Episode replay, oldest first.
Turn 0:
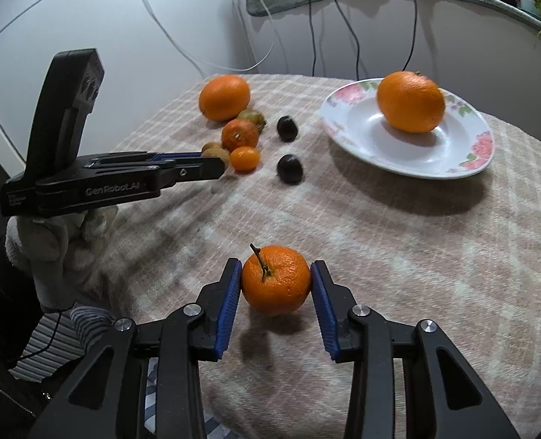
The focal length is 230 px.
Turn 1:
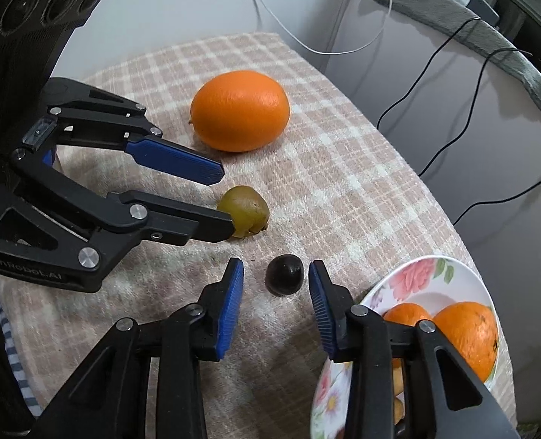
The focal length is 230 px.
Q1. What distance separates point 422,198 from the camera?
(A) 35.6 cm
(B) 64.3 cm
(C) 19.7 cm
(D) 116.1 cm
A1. C

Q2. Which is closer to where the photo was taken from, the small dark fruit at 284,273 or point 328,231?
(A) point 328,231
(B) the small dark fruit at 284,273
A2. B

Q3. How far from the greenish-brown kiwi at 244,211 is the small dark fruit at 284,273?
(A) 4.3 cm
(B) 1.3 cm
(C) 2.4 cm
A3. A

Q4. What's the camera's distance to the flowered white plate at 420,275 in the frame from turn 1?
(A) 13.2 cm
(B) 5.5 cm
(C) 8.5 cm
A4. A

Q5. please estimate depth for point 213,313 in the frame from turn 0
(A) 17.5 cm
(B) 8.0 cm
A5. B

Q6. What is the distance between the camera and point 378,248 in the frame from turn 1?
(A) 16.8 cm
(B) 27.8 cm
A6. A

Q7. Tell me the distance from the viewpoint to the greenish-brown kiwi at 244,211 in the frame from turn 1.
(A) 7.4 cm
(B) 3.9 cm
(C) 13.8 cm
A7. C

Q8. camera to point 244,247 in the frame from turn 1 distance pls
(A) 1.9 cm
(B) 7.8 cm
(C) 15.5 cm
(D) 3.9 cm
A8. C

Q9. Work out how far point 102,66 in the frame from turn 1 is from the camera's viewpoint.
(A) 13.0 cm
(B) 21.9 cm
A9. B

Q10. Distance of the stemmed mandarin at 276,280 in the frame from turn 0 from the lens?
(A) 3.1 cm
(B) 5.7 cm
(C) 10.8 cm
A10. C

